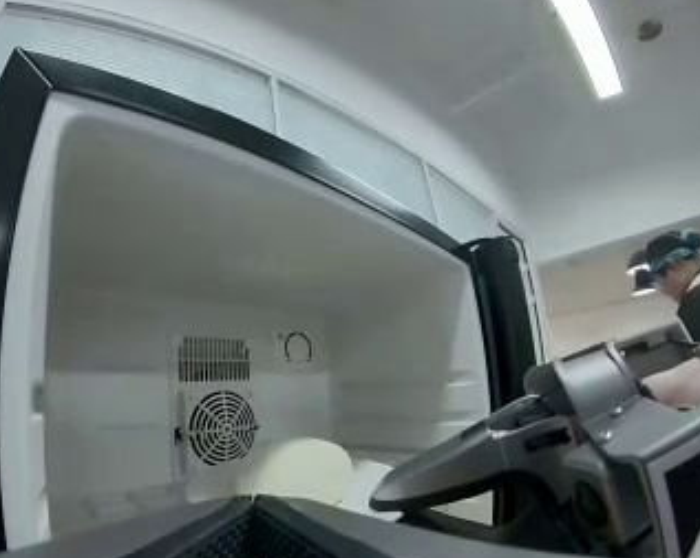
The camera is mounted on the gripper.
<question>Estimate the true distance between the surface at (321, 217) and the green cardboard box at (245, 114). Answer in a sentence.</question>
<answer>I don't see a green cardboard box.</answer>
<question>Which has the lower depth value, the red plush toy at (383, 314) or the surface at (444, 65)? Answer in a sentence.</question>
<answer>I don't see a red plush toy.</answer>
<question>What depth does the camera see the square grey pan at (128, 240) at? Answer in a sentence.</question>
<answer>The camera can't see the square grey pan from here.</answer>
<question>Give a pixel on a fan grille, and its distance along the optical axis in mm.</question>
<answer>(219, 426), 285 mm</answer>
